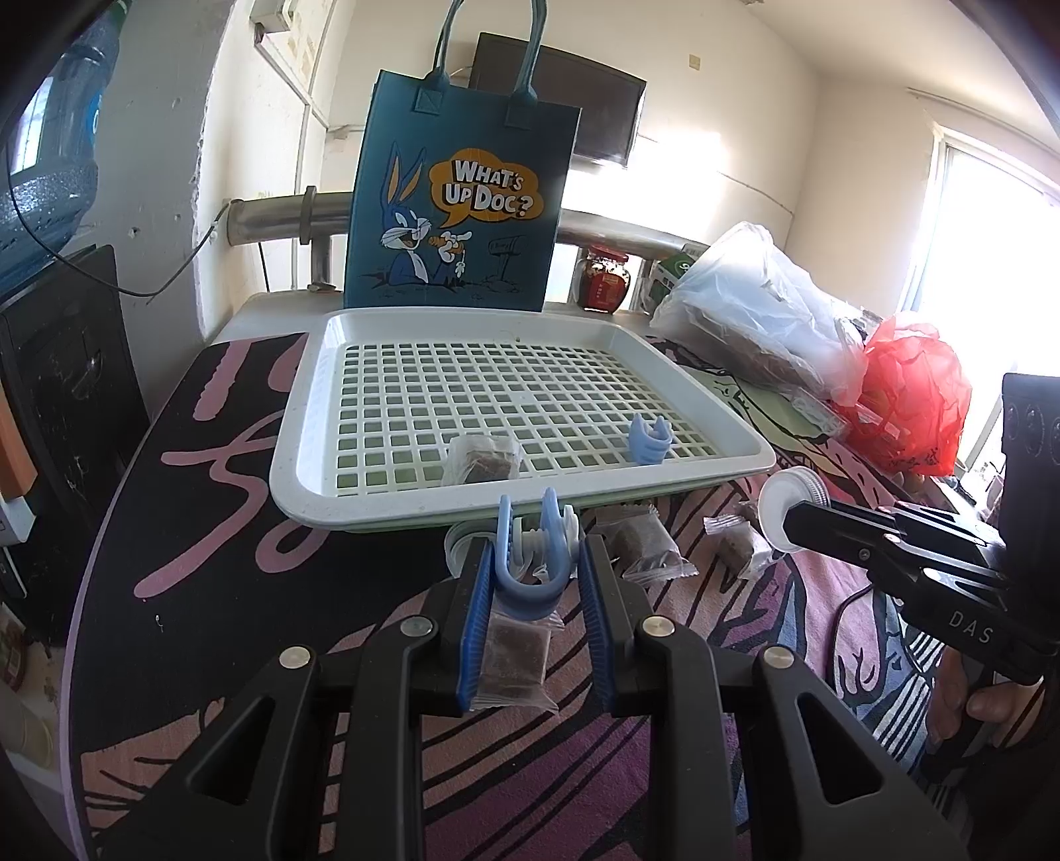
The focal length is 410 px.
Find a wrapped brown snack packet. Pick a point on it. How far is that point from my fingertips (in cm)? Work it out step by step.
Where the fingertips would meet: pixel (531, 550), depth ≈ 13.1 cm
Wrapped brown snack packet: pixel (481, 457), depth ≈ 20.0 cm
Forward = object depth − fingertip depth = 20.0 − 13.1 = 6.9 cm
Right of the fingertips ≈ -2.5 cm
Down from the fingertips ≈ -2.8 cm
Total distance = √(forward² + right² + down²) = √(6.9² + (-2.5)² + (-2.8)²) = 7.9 cm
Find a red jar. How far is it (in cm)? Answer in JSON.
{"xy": [603, 279], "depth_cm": 57.3}
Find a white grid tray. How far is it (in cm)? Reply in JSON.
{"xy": [299, 464], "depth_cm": 16.5}
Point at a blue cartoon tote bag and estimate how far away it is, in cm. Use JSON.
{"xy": [458, 206], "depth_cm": 41.9}
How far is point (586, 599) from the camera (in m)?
0.101
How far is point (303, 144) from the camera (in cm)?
66.9
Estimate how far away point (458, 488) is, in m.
0.172
